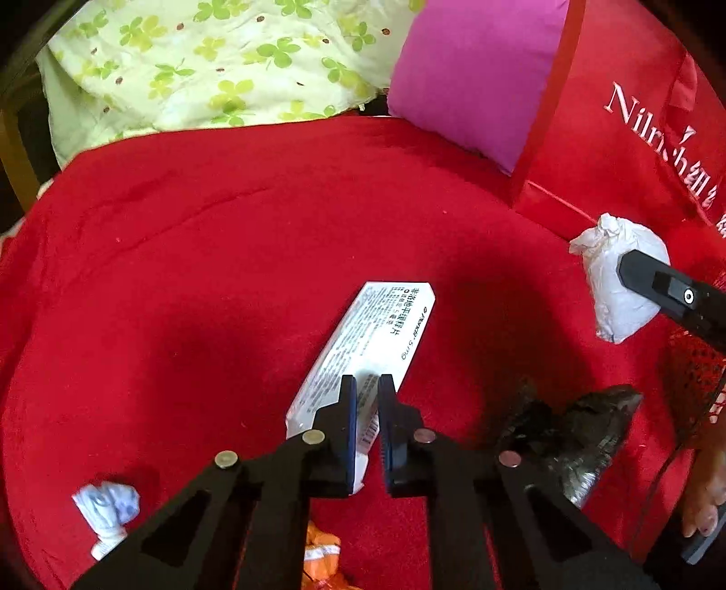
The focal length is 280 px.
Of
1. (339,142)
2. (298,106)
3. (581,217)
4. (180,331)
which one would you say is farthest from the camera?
(298,106)

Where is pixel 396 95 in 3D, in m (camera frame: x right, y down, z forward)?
(0.062, -0.394, 0.393)

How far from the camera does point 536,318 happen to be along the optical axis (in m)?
0.190

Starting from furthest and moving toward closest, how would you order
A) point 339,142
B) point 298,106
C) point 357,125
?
point 298,106
point 357,125
point 339,142

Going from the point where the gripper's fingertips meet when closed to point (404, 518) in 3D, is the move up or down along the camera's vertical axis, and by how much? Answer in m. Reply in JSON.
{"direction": "down", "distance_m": 0.076}

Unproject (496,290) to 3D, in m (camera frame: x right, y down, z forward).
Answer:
(0.104, -0.017, 0.201)

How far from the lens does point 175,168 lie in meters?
0.287

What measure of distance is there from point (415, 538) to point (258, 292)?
190mm

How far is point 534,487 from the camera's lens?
0.053 meters

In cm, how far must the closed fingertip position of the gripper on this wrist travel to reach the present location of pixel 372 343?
2.3

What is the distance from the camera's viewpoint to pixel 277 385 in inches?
6.22

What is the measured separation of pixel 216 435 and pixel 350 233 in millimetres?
181

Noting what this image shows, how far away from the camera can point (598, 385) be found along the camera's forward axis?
160mm

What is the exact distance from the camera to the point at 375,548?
0.109m

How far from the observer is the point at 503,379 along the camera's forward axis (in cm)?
16.3

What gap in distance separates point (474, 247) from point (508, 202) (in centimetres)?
10.3

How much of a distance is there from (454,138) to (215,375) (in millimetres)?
438

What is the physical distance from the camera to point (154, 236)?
0.229 meters

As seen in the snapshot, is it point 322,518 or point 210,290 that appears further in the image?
point 210,290

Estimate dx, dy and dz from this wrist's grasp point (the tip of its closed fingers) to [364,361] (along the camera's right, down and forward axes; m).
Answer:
(0.001, -0.010, 0.007)

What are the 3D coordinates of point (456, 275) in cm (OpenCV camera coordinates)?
(7.3, -2.8, 20.7)

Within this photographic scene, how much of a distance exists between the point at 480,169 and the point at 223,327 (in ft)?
1.143

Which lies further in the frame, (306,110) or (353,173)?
(306,110)

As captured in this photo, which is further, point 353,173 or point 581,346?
point 353,173

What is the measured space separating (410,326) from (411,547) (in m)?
0.125

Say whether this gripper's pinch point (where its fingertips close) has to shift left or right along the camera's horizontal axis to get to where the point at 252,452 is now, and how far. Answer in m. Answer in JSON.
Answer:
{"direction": "left", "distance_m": 0.062}

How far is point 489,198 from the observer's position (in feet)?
0.879
